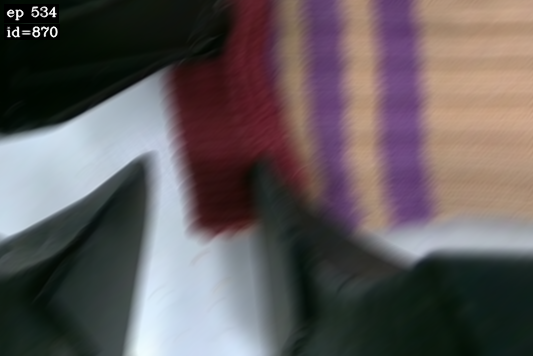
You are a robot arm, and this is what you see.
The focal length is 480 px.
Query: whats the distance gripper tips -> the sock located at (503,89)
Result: roughly 91 millimetres
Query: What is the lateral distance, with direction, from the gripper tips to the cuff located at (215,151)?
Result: 4 millimetres to the right
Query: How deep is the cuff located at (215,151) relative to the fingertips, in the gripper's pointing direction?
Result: roughly 8 millimetres
